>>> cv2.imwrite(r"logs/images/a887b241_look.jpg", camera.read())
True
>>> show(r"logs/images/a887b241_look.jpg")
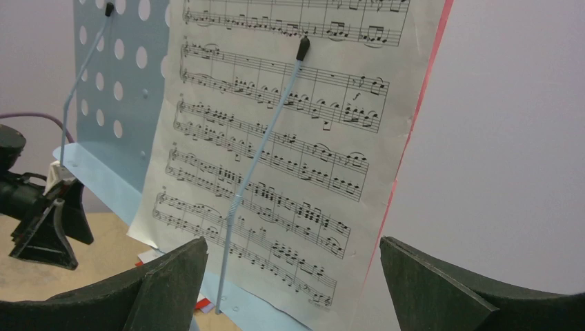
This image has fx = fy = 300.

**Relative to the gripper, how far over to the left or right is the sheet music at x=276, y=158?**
left by 0.4 inches

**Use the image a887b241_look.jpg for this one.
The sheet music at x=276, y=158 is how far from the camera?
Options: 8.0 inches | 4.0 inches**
8.0 inches

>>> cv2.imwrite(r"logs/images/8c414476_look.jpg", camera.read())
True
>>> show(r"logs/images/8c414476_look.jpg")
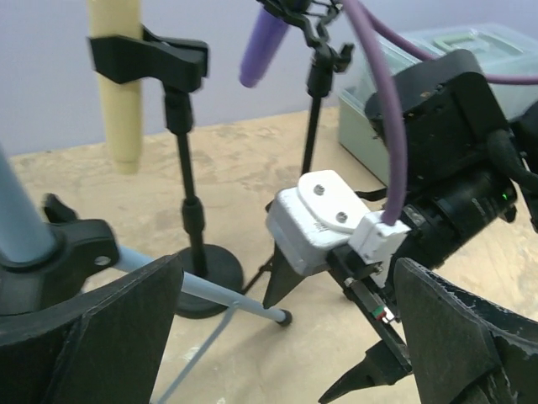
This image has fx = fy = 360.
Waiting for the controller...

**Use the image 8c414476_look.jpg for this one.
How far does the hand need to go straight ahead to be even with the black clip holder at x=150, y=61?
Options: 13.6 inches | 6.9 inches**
6.9 inches

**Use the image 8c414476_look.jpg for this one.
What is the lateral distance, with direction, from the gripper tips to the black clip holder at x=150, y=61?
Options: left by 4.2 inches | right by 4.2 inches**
left by 4.2 inches

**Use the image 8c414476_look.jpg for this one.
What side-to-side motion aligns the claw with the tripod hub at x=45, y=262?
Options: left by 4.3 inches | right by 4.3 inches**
left by 4.3 inches

